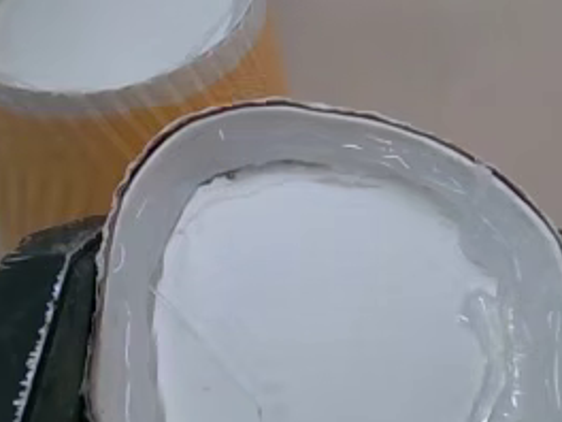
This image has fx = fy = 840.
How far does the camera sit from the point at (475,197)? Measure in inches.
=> about 3.4 inches
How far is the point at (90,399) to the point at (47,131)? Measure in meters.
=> about 0.062 meters
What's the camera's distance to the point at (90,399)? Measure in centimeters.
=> about 7.2 centimeters
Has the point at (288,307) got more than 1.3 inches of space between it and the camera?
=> yes
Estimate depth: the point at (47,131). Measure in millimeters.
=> about 124 millimeters
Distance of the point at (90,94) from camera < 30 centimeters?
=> yes
